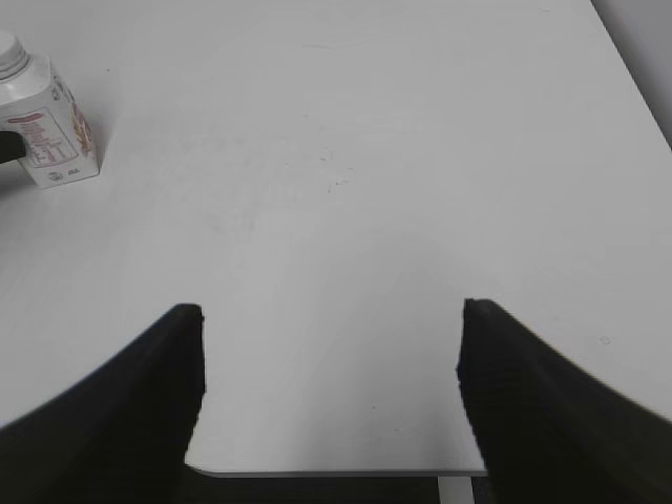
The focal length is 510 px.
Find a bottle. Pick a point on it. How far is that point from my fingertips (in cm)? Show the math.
Where the fingertips would meet: pixel (333, 341), depth: about 12.1 cm
Bottle: pixel (42, 126), depth: about 39.2 cm
Forward = object depth - fingertip depth = 39.2 - 12.1 = 27.1 cm
Right of the fingertips: about -22.2 cm
Down from the fingertips: about -10.6 cm
Straight-line distance = sqrt(forward^2 + right^2 + down^2) = sqrt(27.1^2 + (-22.2)^2 + (-10.6)^2) = 36.6 cm
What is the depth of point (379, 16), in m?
0.605
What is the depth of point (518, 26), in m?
0.589
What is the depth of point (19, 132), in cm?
38.8
